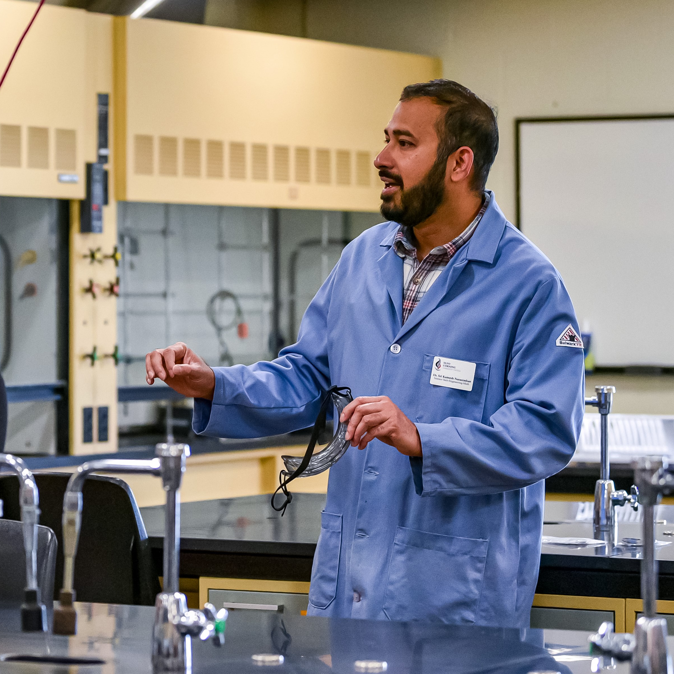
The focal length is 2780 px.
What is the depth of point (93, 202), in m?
9.404
